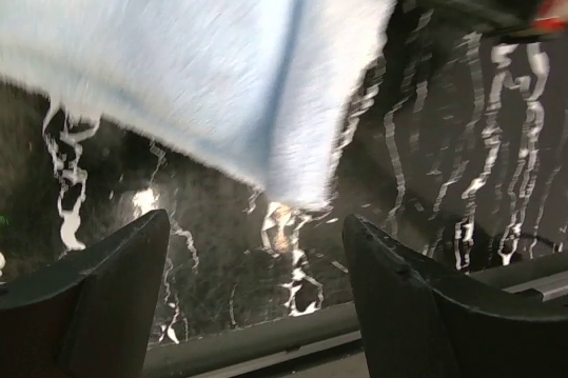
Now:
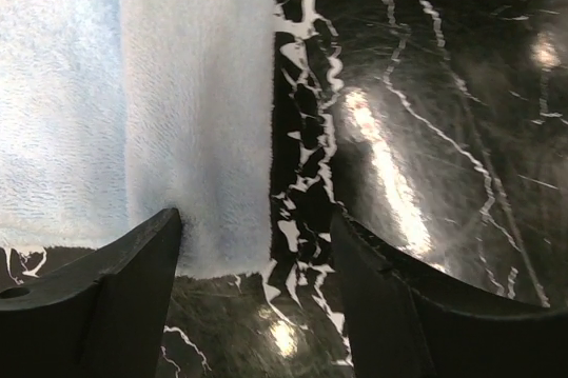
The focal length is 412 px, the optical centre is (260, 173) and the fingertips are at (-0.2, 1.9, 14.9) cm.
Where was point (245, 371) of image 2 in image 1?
[221, 279]
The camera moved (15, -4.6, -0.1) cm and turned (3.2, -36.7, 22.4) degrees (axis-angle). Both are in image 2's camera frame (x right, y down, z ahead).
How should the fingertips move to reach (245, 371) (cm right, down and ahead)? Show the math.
Same point in image 1: (221, 279)
Lens distortion: small
Corrected for the turn = (221, 279) rotated by (-3.2, 36.7, -22.4) degrees = (569, 277)
Disparity in x = 569 - 245 = 324 px
Pixels from centre = 569 - 260 = 309 px
Depth = (focal length * move right - pixels from centre * move ahead) / disparity = (412 * 15 - 309 * (-0.1)) / 324 = (6180 - (-30.9)) / 324 = 6210.9 / 324 = 19.2 cm
Right of the camera = (x - centre x) * depth / focal length = (245 - 260) * 19.2 / 412 = -0.7 cm
Down from the camera = (y - centre y) * depth / focal length = (371 - 173) * 19.2 / 412 = 9.2 cm
From the fingertips = (right, down, depth) - fingertips = (-0.7, 9.2, 19.2) - (-0.2, 1.9, 14.9) = (-0.5, 7.3, 4.3) cm
If I closed now, would that point be between the fingertips? no
